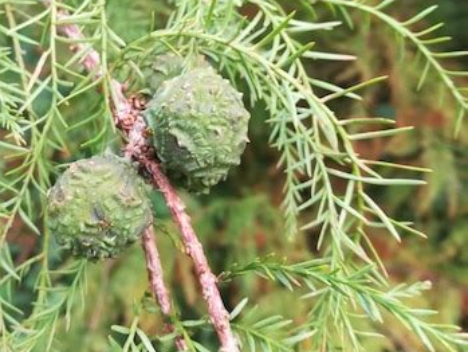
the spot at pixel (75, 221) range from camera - 26.2 centimeters
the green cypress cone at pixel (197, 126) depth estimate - 25.9 centimeters
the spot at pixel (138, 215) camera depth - 26.6 centimeters
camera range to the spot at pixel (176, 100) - 26.2 centimeters
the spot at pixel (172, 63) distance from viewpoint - 28.5 centimeters
